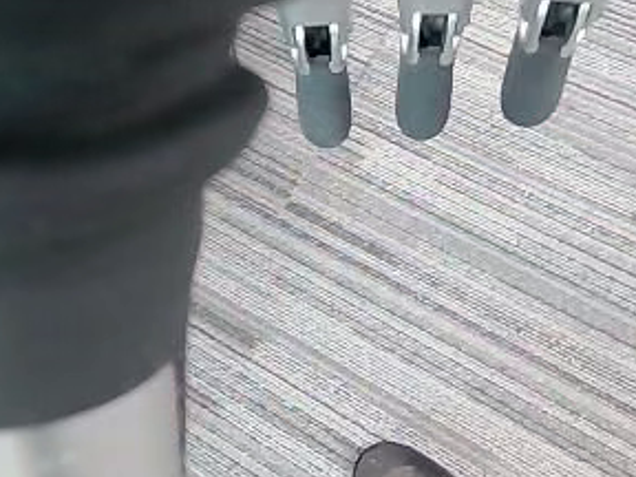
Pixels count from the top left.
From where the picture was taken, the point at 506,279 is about 631 mm away.
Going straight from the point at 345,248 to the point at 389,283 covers 53 mm.
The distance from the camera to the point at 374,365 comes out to 619 mm.
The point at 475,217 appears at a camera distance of 652 mm.
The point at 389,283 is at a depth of 641 mm.
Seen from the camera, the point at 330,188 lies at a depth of 676 mm.
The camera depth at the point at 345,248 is 656 mm.
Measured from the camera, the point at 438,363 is 614 mm away.
